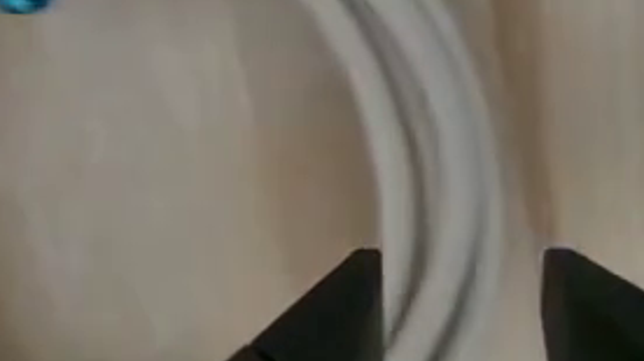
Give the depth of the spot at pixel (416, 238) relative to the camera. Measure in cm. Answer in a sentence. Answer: The spot at pixel (416, 238) is at a depth of 13.8 centimetres.
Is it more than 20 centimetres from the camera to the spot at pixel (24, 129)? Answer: no
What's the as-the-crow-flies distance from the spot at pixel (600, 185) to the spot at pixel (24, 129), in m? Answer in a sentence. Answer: The straight-line distance between the spot at pixel (600, 185) and the spot at pixel (24, 129) is 0.108 metres.
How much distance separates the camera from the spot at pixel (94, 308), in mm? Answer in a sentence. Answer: The estimated depth of the spot at pixel (94, 308) from the camera is 151 millimetres.
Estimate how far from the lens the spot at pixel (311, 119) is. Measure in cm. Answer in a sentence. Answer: The distance between the lens and the spot at pixel (311, 119) is 14.0 centimetres.
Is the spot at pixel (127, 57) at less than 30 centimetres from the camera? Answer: yes
